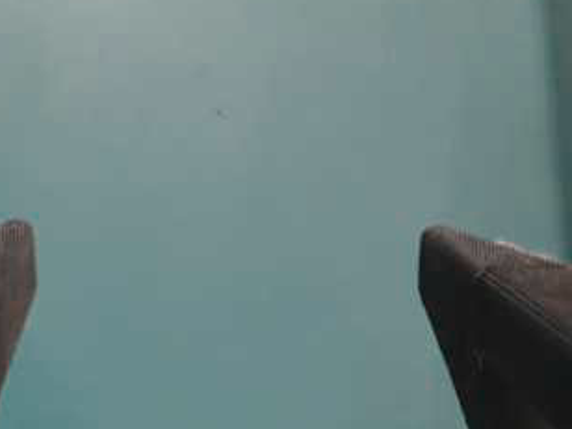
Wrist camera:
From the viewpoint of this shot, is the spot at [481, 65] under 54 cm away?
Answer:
yep
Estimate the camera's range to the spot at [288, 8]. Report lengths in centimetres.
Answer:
around 37 cm
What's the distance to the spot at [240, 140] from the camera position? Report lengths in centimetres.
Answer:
around 34 cm
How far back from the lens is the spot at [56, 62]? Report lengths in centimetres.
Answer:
around 35 cm
